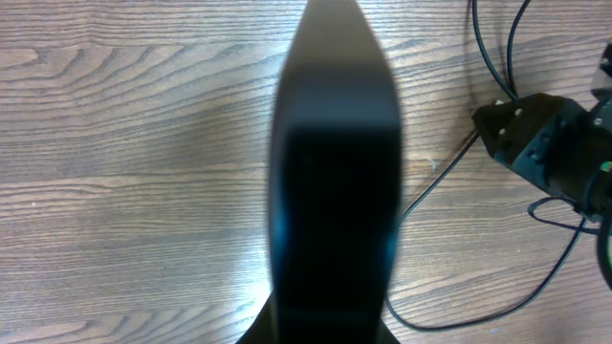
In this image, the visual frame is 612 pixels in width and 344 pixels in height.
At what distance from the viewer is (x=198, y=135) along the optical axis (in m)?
0.318

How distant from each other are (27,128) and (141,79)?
0.386ft

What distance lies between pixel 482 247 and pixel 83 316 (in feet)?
1.569

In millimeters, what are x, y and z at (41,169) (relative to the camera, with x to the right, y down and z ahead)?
(-263, -3, 304)

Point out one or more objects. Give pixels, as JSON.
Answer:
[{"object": "phone", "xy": [334, 191]}]

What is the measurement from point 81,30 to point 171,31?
8.0 centimetres

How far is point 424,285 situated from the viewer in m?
0.393

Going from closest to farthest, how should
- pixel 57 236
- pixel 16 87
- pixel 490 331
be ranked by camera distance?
pixel 16 87 → pixel 57 236 → pixel 490 331

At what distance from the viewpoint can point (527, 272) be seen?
41.1 cm

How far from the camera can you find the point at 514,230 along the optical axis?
39.3 centimetres

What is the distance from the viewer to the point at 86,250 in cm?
32.7

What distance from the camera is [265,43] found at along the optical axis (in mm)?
308

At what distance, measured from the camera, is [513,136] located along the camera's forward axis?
0.875 feet

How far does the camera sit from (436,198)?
0.369m

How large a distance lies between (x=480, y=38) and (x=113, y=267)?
46.7cm

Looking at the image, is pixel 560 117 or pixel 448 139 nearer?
pixel 560 117

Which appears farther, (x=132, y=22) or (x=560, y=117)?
(x=132, y=22)

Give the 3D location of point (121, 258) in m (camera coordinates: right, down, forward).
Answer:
(-0.200, 0.093, 0.334)
